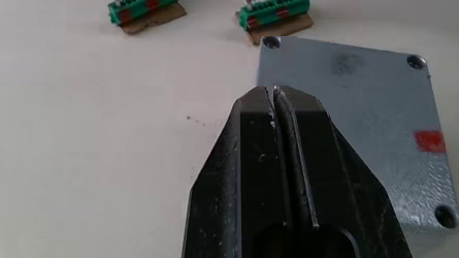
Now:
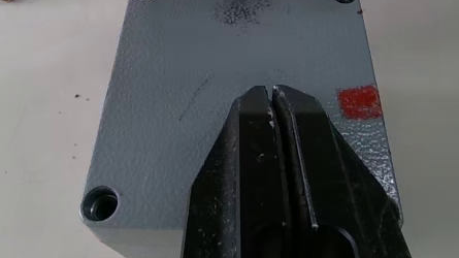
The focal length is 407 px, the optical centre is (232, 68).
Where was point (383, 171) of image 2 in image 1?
[450, 186]
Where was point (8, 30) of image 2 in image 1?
[132, 58]
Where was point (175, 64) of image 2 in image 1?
hidden
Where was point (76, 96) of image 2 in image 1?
[188, 118]
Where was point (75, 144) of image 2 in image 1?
[190, 154]
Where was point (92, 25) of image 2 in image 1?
[198, 61]
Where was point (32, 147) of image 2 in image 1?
[157, 152]
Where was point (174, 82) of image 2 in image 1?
hidden
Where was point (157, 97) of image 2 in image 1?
hidden
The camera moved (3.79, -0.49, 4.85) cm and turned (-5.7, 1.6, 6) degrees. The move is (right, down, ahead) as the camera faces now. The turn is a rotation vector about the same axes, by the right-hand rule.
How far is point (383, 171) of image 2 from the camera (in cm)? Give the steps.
Match in image 1: (450, 186)
Lens distortion: small
With the camera's turn undone = (450, 186) rotated by (5.7, -1.6, -6) degrees = (440, 120)
Parallax in x = 440 − 383 = 57 px
Pixels from centre = 440 − 232 = 208 px
Depth = (focal length × move right − pixels from centre × move ahead) ÷ parallax = (407 × 3.79 − 208 × 4.85) ÷ 57 = (1542.53 − 1008.8) ÷ 57 = 533.73 ÷ 57 = 9.4 cm
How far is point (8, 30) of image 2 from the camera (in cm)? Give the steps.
Match in image 1: (132, 58)
Lens distortion: small
With the camera's turn undone = (132, 58) rotated by (5.7, -1.6, -6) degrees = (117, 28)
Parallax in x = 117 − 8 = 109 px
Pixels from centre = 117 − 232 = -115 px
Depth = (focal length × move right − pixels from centre × move ahead) ÷ parallax = (407 × 3.79 − (-115) × 4.85) ÷ 109 = (1542.53 − (-557.75)) ÷ 109 = 2100.28 ÷ 109 = 19.3 cm
